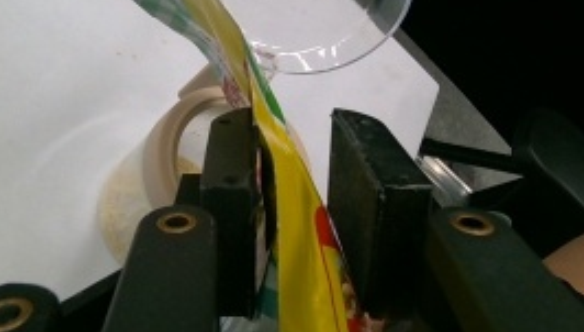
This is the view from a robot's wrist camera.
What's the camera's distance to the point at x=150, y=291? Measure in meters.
Maybe 0.060m.
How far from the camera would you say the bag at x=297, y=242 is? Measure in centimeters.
Approximately 8.7cm.
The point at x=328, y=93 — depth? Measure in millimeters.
It's about 397mm away.
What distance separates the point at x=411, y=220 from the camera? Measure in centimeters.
It's 8.2cm away.
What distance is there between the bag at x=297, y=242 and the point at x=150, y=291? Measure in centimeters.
Best guess: 3.3cm.
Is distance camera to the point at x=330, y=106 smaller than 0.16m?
No.
